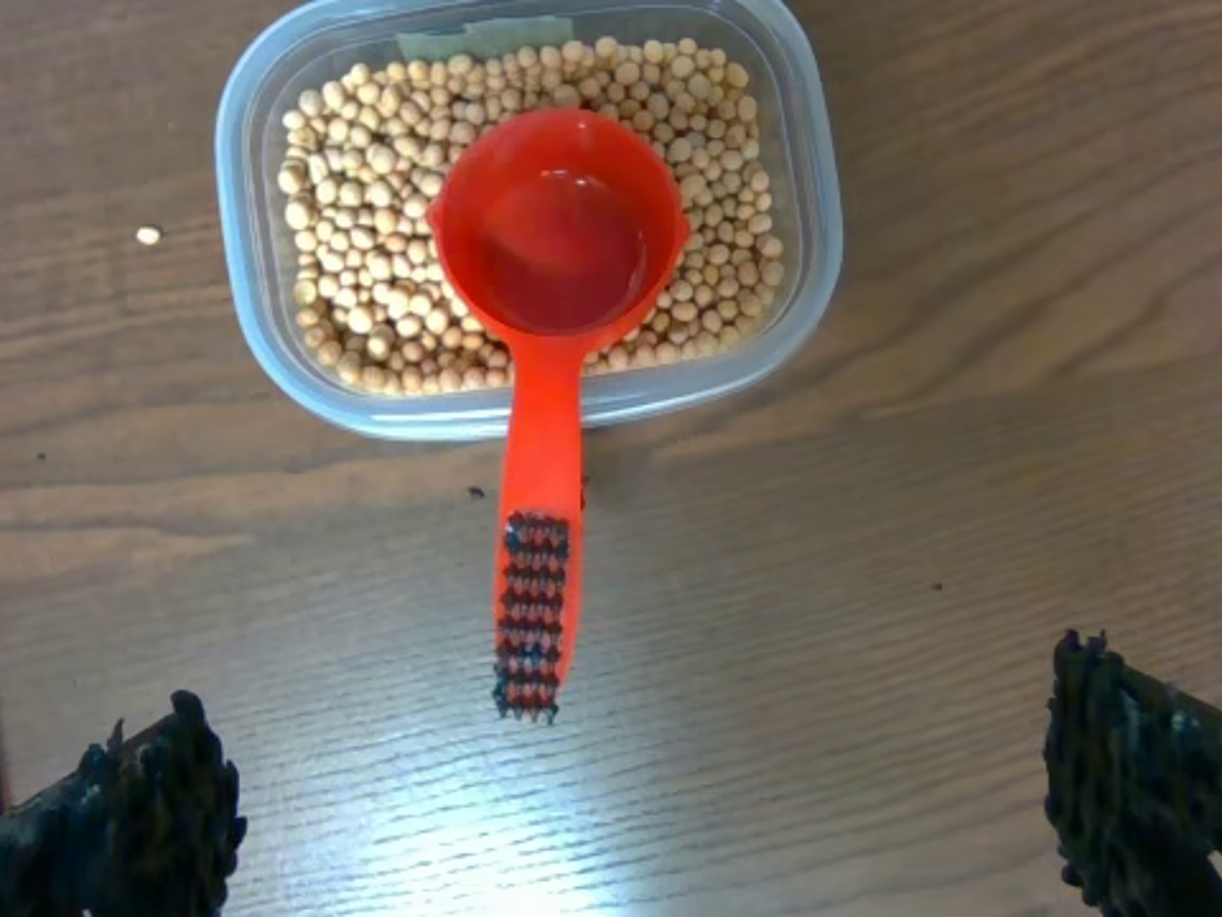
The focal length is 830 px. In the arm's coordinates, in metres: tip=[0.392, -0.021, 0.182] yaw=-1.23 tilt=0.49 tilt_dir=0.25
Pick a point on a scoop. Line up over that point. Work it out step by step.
Scoop: pixel (556, 217)
Going straight down, the gripper lands at: (587, 622)
Offset right in the image ≈ -0.009 m
Offset up in the image ≈ 0.107 m
Image right, in the arm's axes = (cos(yaw), sin(yaw)) = (cos(-1.23), sin(-1.23)) = (0.334, -0.942)
Image up, in the arm's axes = (-sin(yaw), cos(yaw)) = (0.942, 0.334)
Move = offset right · image right + offset up · image up = -0.009 · (0.334, -0.942) + 0.107 · (0.942, 0.334) = (0.098, 0.044) m
Target = tip + move = (0.392, -0.021) + (0.098, 0.044) = (0.490, 0.023) m
Distance to move = √(0.098² + 0.044²) = 0.107 m
Lined up before the move (within 0.02 m)? 0.107 ≥ 0.02, so no
